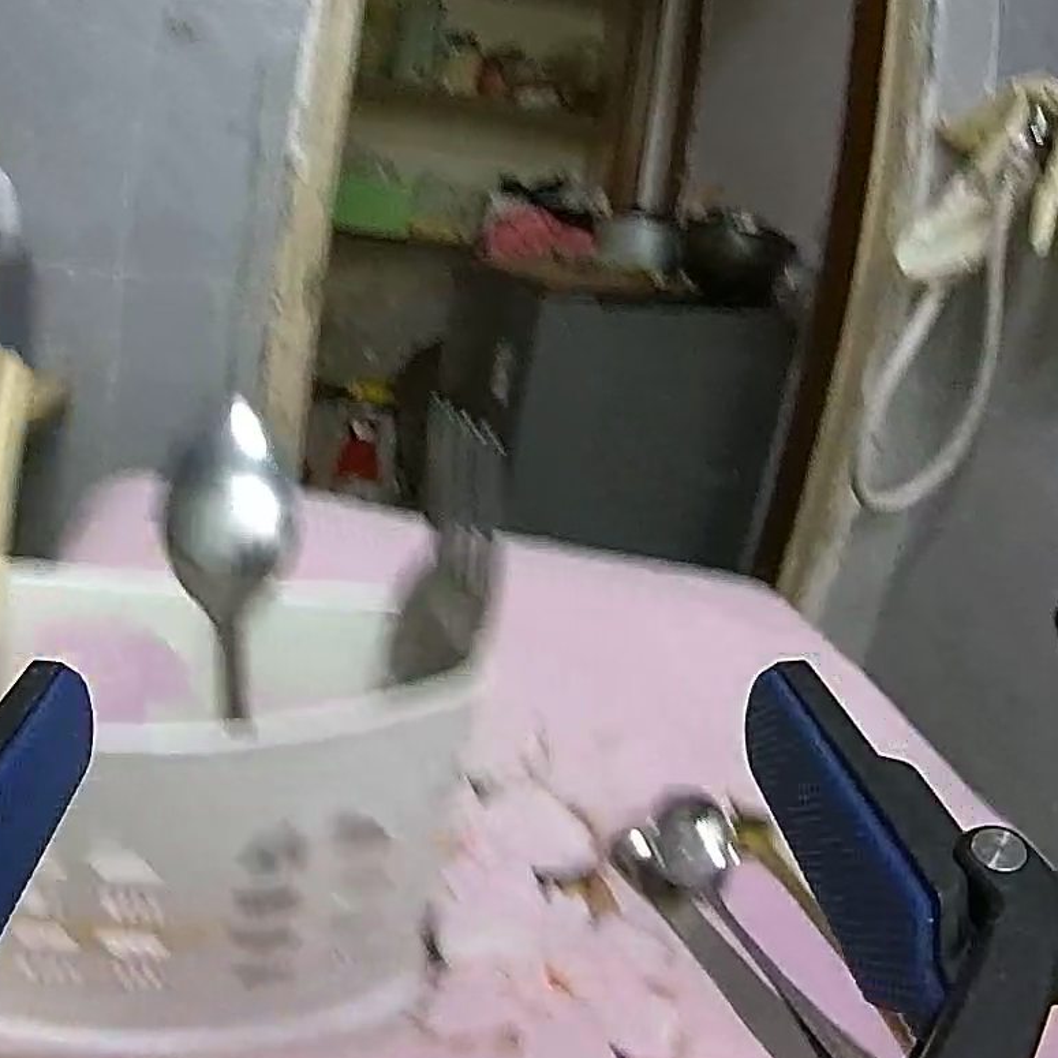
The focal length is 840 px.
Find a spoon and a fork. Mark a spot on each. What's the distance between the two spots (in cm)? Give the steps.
Spoon: at (232, 529), depth ≈ 21.9 cm
Fork: at (448, 597), depth ≈ 19.9 cm
Offset across the image ≈ 5.8 cm
Depth offset = 21.9 − 19.9 = 2.0 cm
Total distance = √(offset across the image² + depth offset²) = √(5.8² + 2.0²) = 6.1 cm
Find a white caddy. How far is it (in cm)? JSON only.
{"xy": [189, 870], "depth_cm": 15.8}
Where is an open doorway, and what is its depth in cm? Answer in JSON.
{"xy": [625, 64], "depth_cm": 200.5}
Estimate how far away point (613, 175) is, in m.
2.065
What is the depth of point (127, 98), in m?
0.772
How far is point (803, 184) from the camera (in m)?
1.363
